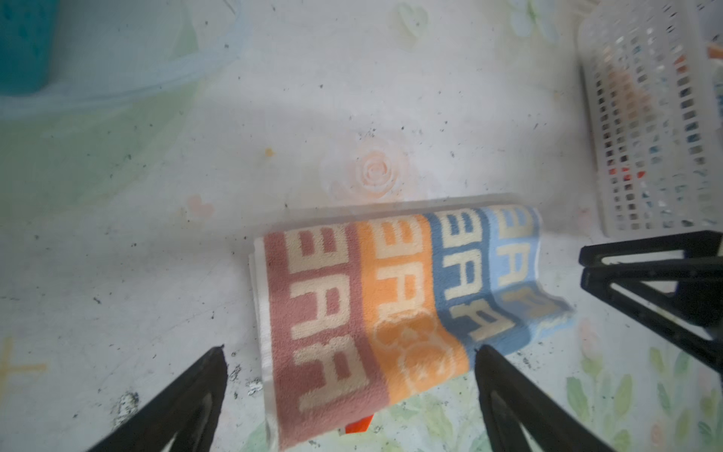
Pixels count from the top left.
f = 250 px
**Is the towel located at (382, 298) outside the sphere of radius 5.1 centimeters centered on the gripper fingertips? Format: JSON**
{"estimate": true}

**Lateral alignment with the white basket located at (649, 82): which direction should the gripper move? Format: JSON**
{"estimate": "right"}

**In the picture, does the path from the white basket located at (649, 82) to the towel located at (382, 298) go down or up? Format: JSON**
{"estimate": "down"}

